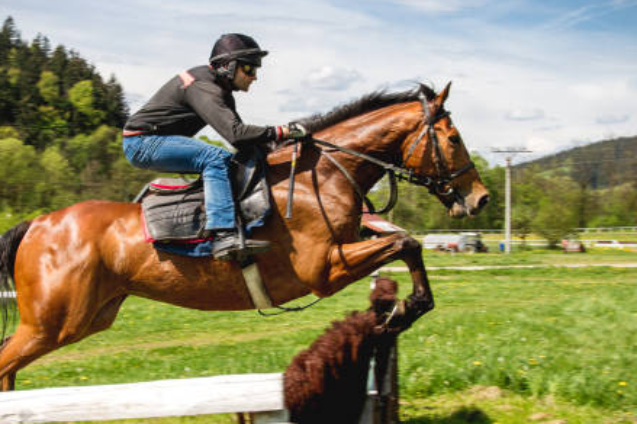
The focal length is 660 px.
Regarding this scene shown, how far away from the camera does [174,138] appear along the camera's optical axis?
427 centimetres

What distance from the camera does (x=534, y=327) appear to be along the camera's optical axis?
8.63m

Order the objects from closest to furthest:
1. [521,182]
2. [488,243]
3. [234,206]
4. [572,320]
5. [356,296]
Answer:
[234,206], [572,320], [356,296], [488,243], [521,182]

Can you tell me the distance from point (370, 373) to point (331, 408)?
1.38 m

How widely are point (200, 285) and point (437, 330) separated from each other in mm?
5553

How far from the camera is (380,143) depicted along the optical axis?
466 centimetres

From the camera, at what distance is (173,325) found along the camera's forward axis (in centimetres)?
1272

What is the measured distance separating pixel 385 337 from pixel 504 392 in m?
2.65

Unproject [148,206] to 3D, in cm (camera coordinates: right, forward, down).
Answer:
(-110, 418, -3)

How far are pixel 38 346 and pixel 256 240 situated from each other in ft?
5.37

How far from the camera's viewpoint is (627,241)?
5602 cm

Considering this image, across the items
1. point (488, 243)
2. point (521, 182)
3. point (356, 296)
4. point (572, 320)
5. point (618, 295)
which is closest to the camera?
point (572, 320)

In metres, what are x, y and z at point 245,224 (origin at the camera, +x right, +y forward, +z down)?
(-0.46, 4.17, 0.08)

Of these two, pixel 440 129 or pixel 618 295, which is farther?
pixel 618 295

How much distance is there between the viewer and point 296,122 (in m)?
4.65

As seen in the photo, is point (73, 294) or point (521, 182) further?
point (521, 182)

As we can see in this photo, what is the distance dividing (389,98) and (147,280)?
2163 millimetres

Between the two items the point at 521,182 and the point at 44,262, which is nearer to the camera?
the point at 44,262

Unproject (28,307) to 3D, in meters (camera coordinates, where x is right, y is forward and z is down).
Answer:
(-1.95, 4.22, 0.63)

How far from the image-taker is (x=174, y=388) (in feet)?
7.29

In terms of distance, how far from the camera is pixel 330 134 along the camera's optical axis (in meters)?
4.70

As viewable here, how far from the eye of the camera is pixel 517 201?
64.8 meters

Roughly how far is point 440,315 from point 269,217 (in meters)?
7.72
